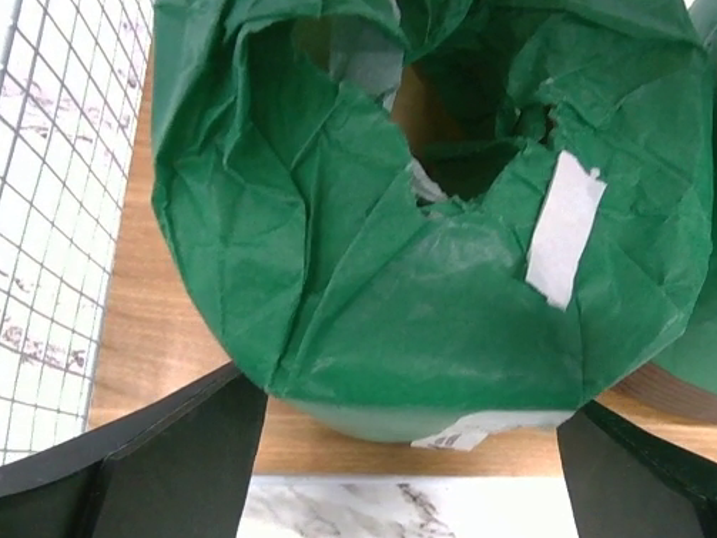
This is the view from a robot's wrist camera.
Estimate how far the wooden board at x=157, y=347 sits to the left or right of the gripper tips.
A) right by 85 millimetres
B) left by 85 millimetres
B
Is the wooden board still farther away than 18 millimetres along the line the tool tip is pointing?
A) Yes
B) No
A
